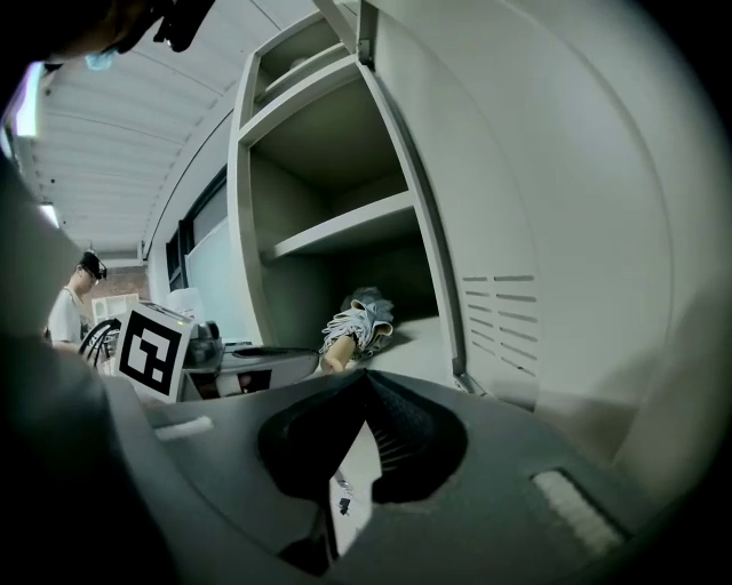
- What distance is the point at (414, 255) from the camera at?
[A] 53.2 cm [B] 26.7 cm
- A
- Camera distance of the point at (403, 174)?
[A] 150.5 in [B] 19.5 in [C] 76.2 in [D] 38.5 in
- B
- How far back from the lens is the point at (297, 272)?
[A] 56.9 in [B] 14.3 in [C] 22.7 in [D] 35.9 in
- B
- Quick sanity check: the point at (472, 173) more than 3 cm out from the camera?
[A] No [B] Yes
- B
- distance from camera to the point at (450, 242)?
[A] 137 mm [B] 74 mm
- A
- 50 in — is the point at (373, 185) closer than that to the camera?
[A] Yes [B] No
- A
